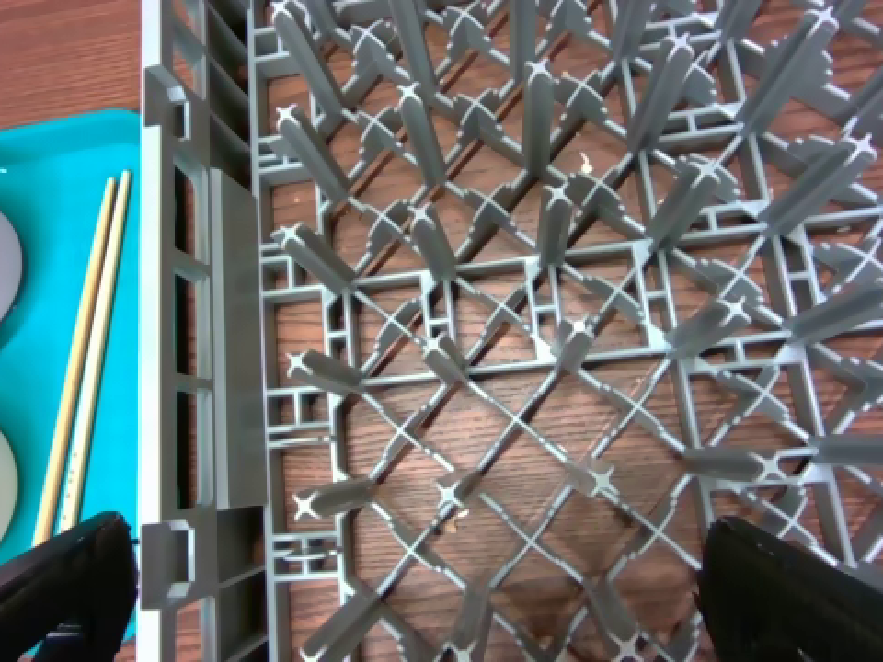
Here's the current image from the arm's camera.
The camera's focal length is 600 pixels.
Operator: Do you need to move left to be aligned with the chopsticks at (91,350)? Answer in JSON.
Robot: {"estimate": true}
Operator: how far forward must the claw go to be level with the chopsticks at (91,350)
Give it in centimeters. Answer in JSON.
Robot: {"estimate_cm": 22.9}
